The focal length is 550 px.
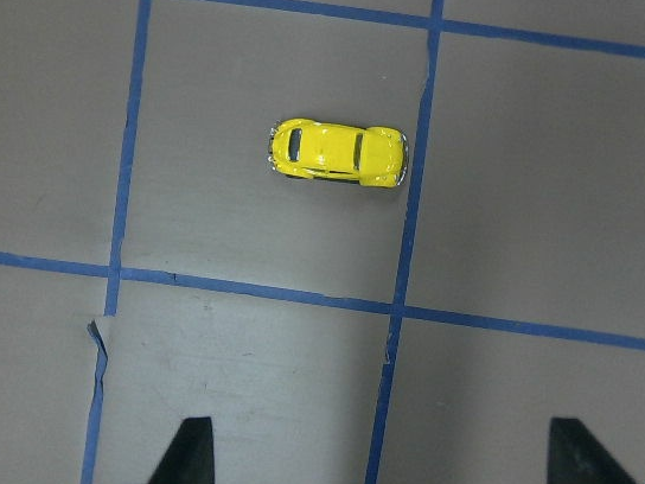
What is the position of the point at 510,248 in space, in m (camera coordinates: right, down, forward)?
(0.160, 0.006, 0.463)

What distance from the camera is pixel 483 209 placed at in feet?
1.515

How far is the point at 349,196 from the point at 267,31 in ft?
0.504

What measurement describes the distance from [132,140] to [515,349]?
1.215 ft

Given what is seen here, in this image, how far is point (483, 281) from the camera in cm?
46.5

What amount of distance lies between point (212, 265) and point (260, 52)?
183 millimetres

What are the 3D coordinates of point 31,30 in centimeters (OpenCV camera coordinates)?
(-24.3, -17.7, 45.9)

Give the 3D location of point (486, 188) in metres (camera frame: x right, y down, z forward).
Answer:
(0.139, -0.046, 0.461)

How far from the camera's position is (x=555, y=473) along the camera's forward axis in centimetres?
14.1

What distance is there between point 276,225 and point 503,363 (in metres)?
0.227

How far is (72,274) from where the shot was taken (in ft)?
1.545

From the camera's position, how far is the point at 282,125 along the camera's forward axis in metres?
0.448

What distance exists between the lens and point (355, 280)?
46.7 cm

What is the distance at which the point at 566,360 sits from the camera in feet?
1.535

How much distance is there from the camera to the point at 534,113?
1.496ft

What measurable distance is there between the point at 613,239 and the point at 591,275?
0.037 metres

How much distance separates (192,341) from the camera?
0.473 metres

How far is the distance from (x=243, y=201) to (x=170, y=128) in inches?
3.39
